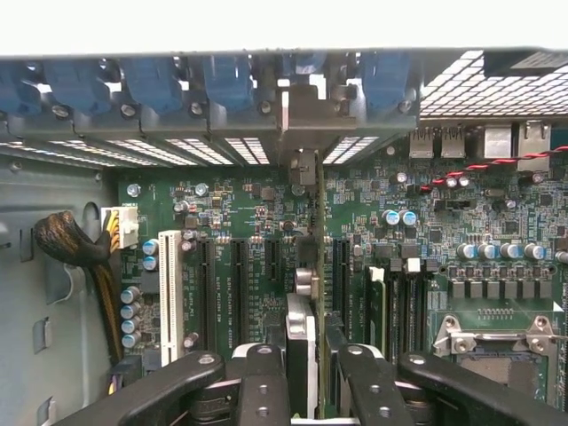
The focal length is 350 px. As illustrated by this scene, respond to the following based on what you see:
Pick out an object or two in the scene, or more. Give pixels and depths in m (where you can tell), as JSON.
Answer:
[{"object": "motherboard", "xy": [461, 223], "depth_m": 0.210}, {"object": "card", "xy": [317, 267]}]

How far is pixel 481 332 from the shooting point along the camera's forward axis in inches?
8.25

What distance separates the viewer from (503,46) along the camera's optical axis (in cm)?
6.1

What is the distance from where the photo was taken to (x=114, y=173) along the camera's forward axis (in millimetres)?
215

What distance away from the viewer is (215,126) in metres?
0.10

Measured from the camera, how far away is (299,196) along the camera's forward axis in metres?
0.21

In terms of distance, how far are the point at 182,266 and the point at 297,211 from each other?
0.08 meters

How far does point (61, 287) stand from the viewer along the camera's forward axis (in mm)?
171

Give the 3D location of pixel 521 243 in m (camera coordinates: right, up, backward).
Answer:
(0.145, -0.016, -0.210)

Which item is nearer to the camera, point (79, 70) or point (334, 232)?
point (79, 70)

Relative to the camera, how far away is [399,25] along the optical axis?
61 millimetres

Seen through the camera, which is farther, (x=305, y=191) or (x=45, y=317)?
(x=305, y=191)

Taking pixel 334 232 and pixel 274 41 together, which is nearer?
pixel 274 41

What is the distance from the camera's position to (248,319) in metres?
0.21

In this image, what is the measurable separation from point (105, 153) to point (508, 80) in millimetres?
158

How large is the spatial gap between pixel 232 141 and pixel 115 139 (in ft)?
0.13

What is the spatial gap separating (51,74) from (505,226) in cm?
23.3

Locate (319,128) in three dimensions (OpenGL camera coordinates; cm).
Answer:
(1.1, 2.7, -10.5)
